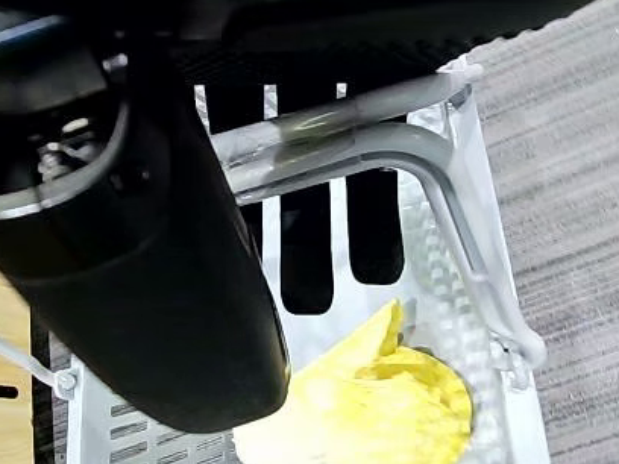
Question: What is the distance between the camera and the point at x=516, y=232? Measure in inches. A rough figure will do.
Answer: 25 in from the camera.

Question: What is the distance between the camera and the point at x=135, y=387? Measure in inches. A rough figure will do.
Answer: 3 in from the camera.

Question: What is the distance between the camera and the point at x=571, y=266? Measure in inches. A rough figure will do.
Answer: 24 in from the camera.

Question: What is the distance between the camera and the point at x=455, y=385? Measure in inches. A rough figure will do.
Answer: 14 in from the camera.

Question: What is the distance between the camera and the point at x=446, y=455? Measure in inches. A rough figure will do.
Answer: 13 in from the camera.

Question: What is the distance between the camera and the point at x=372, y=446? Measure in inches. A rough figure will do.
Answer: 14 in from the camera.

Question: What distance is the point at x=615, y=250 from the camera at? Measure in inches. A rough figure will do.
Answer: About 23 in.

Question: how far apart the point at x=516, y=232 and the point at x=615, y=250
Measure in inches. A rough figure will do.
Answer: Around 4 in, point to point.

